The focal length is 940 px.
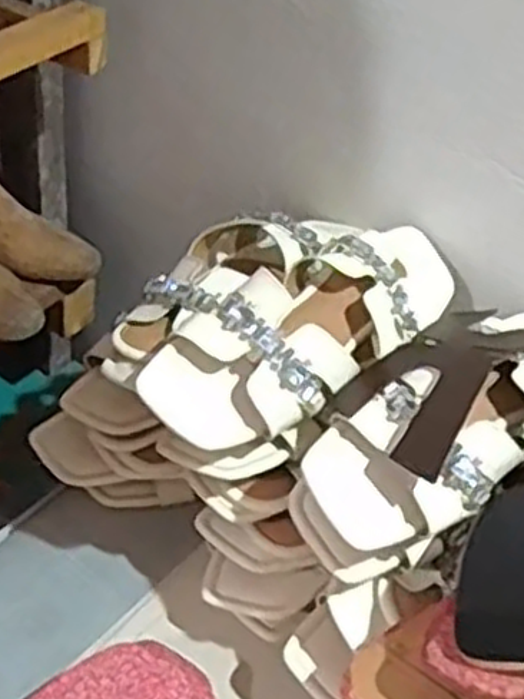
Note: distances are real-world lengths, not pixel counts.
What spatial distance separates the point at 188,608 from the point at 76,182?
0.469 metres

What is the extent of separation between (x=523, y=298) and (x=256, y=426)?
0.791ft

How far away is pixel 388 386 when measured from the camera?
0.588m

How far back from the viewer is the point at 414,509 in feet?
1.795

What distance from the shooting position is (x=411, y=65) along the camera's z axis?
669mm

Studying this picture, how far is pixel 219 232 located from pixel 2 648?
0.336m

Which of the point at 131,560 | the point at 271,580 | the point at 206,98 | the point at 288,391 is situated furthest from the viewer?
the point at 206,98

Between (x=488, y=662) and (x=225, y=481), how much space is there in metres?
0.205

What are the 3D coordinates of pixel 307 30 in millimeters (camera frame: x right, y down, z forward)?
(35, -248, 716)

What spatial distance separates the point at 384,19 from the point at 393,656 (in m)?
0.428

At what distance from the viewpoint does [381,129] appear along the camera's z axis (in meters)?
0.713

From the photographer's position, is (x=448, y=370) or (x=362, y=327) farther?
(x=362, y=327)

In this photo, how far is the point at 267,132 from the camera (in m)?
0.797

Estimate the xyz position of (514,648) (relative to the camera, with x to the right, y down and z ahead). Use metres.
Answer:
(0.123, 0.145, 0.481)

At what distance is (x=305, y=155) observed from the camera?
2.555 feet

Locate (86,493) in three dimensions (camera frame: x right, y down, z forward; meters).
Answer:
(-0.138, 0.112, 0.738)

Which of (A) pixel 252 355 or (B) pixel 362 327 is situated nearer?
(A) pixel 252 355

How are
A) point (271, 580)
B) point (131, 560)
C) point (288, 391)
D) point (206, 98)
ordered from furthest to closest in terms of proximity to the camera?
1. point (206, 98)
2. point (131, 560)
3. point (271, 580)
4. point (288, 391)

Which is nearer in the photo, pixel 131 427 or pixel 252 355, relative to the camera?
pixel 252 355

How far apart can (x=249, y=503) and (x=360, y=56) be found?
34.1 cm

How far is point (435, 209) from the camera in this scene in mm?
711

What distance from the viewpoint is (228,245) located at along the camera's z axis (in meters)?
0.740

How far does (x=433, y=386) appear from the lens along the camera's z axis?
584mm
